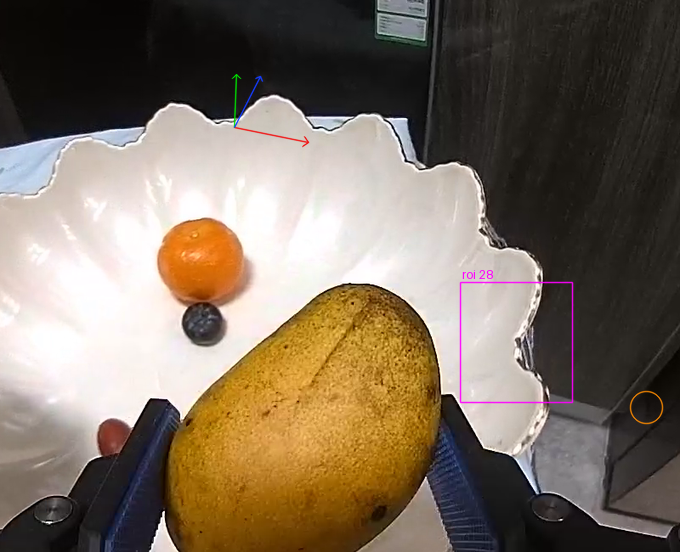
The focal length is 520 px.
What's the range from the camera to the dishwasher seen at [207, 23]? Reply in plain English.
The distance from the camera to the dishwasher seen at [207, 23] is 447 millimetres.
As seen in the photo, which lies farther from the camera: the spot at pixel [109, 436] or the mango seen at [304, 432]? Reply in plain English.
In this photo, of the spot at pixel [109, 436] and the mango seen at [304, 432], the more distant one is the spot at pixel [109, 436].
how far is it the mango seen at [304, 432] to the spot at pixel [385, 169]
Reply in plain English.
The estimated distance from the spot at pixel [385, 169] to the mango seen at [304, 432] is 197 millimetres.
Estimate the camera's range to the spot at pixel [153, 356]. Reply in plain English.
Seen from the camera, the spot at pixel [153, 356] lies at a depth of 251 millimetres.
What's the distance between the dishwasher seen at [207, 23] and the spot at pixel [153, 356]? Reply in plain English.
A straight line from the dishwasher seen at [207, 23] to the spot at pixel [153, 356] would be 344 millimetres long.
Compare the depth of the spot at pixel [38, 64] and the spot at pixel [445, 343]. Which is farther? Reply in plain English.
Between the spot at pixel [38, 64] and the spot at pixel [445, 343], the greater distance from the camera belongs to the spot at pixel [38, 64].
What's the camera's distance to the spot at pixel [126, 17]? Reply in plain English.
The camera sees the spot at pixel [126, 17] at a depth of 466 millimetres.
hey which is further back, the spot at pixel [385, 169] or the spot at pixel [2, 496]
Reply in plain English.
Between the spot at pixel [385, 169] and the spot at pixel [2, 496], the greater distance from the camera belongs to the spot at pixel [385, 169].
